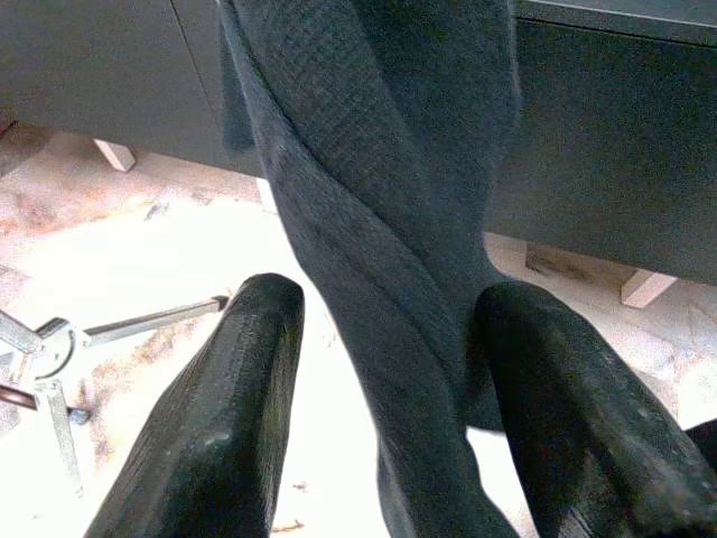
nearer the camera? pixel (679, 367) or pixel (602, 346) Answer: pixel (602, 346)
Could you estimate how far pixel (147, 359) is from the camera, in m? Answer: 0.813
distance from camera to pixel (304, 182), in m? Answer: 0.068
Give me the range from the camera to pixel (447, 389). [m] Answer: 0.078
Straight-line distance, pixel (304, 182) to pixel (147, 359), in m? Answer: 0.853
